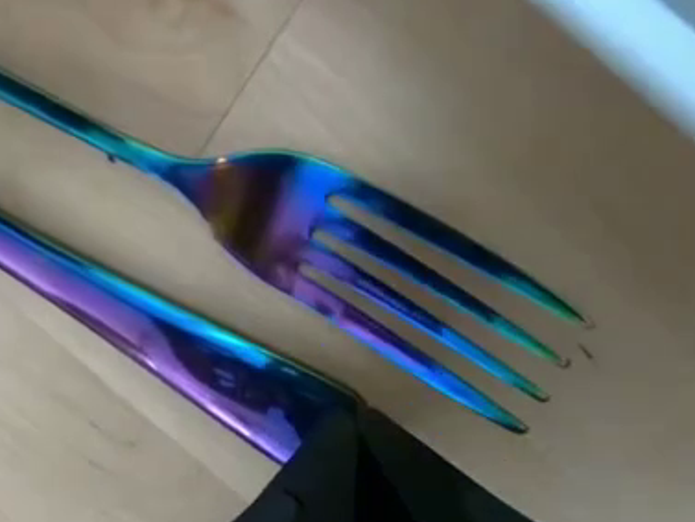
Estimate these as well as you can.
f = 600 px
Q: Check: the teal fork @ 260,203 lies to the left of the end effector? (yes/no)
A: Yes
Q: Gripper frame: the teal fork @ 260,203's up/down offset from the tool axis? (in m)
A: Nudge it 0.040 m up.
